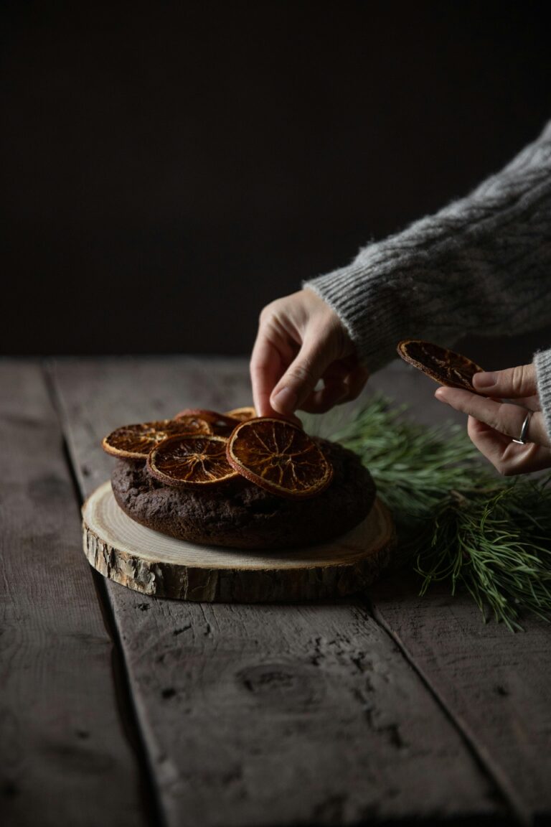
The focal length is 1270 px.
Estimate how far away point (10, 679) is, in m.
0.755
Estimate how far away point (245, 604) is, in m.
0.851
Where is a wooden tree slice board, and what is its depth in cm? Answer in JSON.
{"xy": [231, 566], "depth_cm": 84.5}
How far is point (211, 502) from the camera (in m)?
0.870
